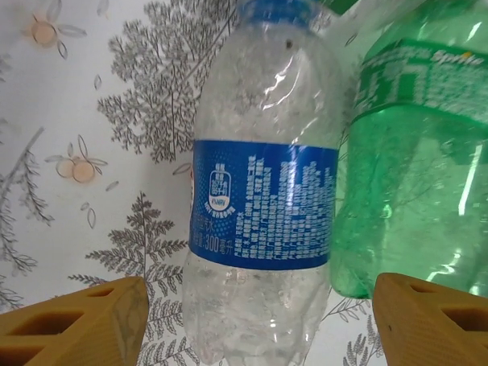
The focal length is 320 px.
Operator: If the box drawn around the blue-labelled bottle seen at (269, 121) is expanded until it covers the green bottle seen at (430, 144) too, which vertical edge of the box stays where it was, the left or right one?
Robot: left
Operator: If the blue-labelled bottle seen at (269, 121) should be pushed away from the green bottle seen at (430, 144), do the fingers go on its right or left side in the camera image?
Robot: right
